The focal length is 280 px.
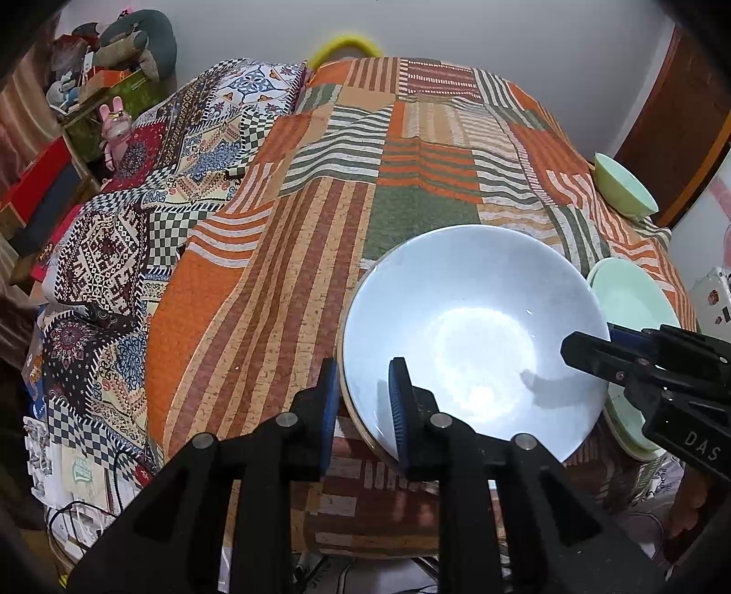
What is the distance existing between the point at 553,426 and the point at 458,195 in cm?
23.8

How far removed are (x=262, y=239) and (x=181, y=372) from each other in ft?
0.507

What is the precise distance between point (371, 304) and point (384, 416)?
0.056m

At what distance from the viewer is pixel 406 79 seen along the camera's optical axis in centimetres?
53.3

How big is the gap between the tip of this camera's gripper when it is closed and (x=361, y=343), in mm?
13

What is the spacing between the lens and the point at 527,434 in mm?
66

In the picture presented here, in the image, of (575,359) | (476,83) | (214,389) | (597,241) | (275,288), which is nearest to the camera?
(575,359)

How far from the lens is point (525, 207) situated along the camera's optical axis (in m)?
0.270

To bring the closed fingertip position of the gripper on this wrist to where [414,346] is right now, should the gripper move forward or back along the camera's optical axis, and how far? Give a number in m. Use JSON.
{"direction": "forward", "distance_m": 0.027}

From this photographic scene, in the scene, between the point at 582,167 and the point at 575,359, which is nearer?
the point at 575,359

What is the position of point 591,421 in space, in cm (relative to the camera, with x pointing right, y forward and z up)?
(11.8, 10.1, -6.6)

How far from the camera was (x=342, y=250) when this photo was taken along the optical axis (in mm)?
222

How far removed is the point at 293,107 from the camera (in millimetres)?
505

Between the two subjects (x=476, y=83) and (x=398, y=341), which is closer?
(x=398, y=341)

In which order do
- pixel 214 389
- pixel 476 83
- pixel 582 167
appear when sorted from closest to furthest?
pixel 214 389 < pixel 582 167 < pixel 476 83

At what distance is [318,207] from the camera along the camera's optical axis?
0.247 meters

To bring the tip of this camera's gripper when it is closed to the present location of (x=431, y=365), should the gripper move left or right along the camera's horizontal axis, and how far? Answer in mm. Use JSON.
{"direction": "right", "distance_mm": 37}

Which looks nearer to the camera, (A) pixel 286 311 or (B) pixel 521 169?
(A) pixel 286 311

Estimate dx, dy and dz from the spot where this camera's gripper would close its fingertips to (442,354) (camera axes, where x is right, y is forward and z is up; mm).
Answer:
(45, 29, 0)

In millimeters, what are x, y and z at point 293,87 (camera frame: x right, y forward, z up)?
(-168, 502, 479)

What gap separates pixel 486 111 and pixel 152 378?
67.5 centimetres

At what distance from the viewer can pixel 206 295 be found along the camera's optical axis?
221mm

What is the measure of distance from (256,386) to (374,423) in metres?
0.086

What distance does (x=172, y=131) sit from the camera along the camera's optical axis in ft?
1.542

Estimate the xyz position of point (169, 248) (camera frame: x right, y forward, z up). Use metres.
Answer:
(-0.318, 0.368, 0.076)

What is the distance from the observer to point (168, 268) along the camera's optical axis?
0.374 meters

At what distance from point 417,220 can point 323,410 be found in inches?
7.87
